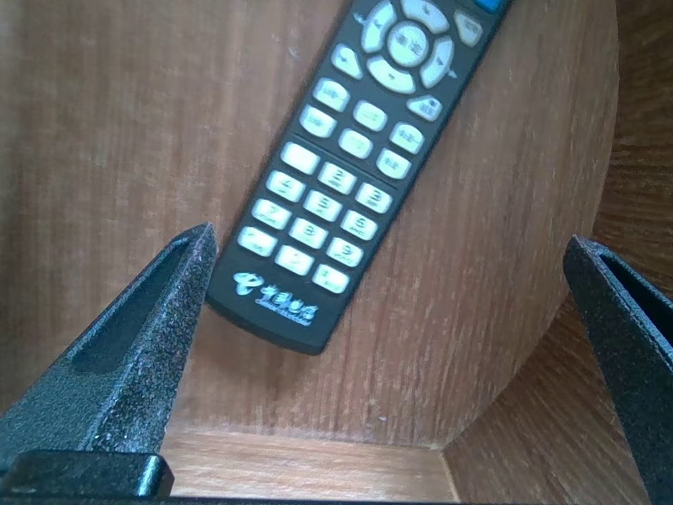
Compared with the surface at (341, 179), the surface at (493, 220) is farther from the lens by 2.5 centimeters.
In the real scene, the surface at (606, 69) and the surface at (226, 224) are separated by 16.1 centimeters, point to point.
The surface at (427, 338) appears at a camera distance of 19.0 centimeters.
